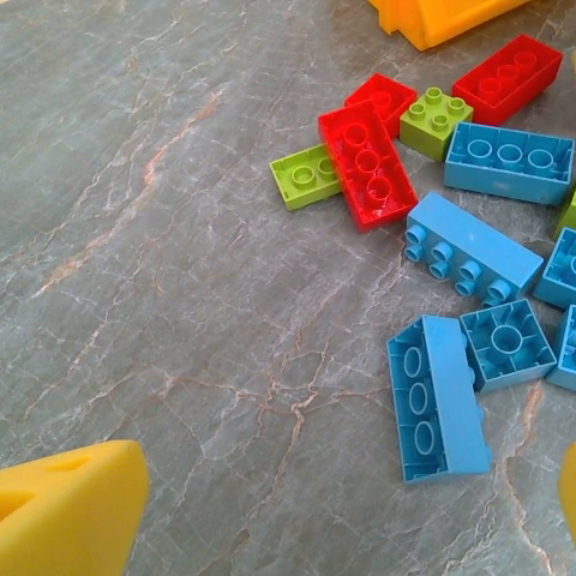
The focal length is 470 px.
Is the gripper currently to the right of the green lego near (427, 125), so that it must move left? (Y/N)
N.
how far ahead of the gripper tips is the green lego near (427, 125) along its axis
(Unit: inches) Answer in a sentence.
Looking down the gripper's axis, the fingertips are behind the green lego near (427, 125) by 8.5 inches.
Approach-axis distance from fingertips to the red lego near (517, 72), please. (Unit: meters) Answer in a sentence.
Depth-wise, along the approach, the red lego near (517, 72) lies in front of the fingers by 0.241 meters.
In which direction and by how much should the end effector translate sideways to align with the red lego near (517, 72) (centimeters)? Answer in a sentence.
Compared with the fingertips, the red lego near (517, 72) sits off to the side by 9.8 centimeters to the right.
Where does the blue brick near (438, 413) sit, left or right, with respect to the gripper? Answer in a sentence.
Compared with the jaws, the blue brick near (438, 413) is off to the right.
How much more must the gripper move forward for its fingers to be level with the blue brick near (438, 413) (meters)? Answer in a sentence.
Along the gripper's pointing direction, the blue brick near (438, 413) lies ahead of the fingertips by 0.071 meters.
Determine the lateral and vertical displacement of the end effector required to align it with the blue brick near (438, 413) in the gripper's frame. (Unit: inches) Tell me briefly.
Shift 1.3 inches to the right and 1.9 inches down.
